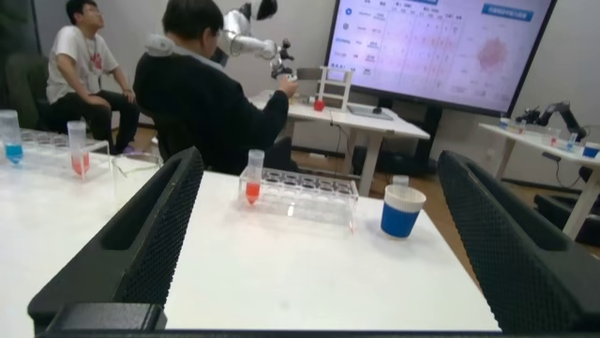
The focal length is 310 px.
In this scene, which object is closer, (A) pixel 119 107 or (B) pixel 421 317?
(B) pixel 421 317

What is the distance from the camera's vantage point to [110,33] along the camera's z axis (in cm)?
318.5

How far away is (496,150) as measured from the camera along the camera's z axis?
3509mm

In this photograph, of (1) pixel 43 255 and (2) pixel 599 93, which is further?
(2) pixel 599 93

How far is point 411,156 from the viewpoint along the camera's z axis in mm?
3355

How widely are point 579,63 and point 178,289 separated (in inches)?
162.56

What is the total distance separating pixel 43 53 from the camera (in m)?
2.88

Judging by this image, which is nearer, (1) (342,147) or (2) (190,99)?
(2) (190,99)

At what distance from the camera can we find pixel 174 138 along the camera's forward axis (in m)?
1.23

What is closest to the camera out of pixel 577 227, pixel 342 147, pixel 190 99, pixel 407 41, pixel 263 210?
pixel 263 210

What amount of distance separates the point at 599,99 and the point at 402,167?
2.08 m

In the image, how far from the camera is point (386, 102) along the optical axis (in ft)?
10.45

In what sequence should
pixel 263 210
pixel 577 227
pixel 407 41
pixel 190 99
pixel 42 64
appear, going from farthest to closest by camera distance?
pixel 407 41 → pixel 42 64 → pixel 577 227 → pixel 190 99 → pixel 263 210

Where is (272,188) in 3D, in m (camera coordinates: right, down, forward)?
(-0.056, 0.036, 0.681)

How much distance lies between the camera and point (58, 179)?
63.6cm

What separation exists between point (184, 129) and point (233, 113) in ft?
0.67

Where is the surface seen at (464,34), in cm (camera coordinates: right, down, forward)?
(156.2, -129.0, 282.4)

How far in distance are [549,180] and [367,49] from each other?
2.79m

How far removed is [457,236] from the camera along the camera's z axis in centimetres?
219.0

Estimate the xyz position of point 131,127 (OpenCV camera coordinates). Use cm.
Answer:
(-149.0, -40.4, 271.7)

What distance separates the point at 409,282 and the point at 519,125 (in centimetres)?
290.0

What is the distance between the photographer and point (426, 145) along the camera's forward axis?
3.24m

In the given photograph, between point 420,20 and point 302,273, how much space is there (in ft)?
9.95
